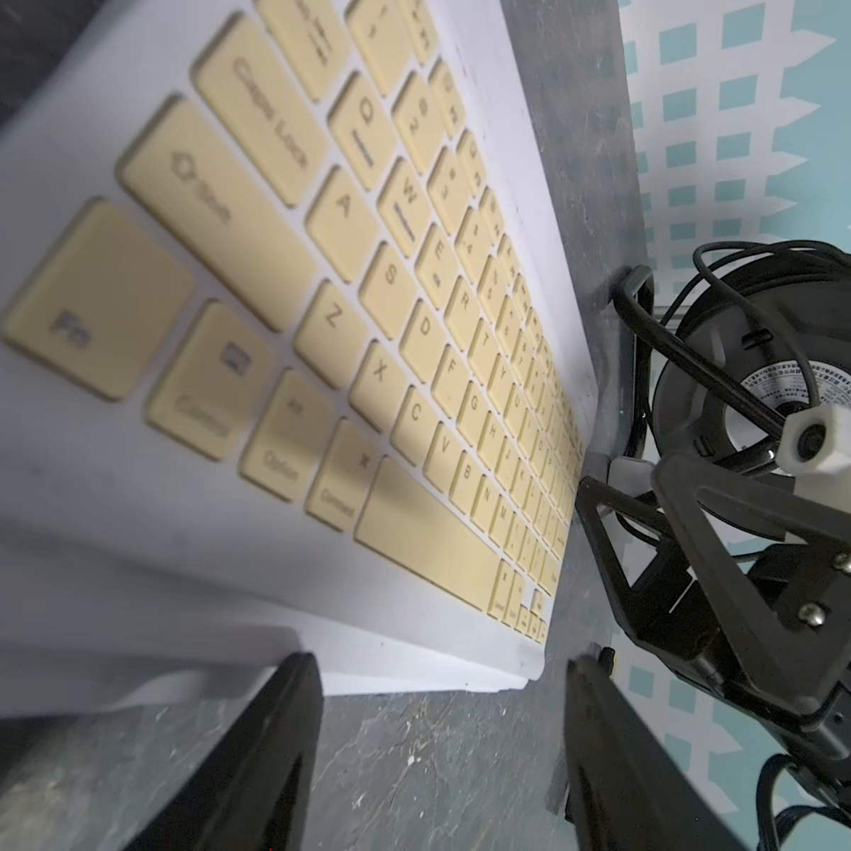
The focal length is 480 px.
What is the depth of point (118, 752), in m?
0.092
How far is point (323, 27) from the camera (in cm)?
9.6
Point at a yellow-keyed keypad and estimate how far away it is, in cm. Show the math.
Pixel: (93, 314)
Opposite edges: (56, 368), (149, 237)
Size in pixels = √((149 − 56)² + (368 − 237)²) = 161 px
Real size ≈ 2.4 cm
Depth = focal length × real size ÷ size in pixels = 480 × 2.4 ÷ 161 = 7.2 cm
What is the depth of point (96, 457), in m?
0.077
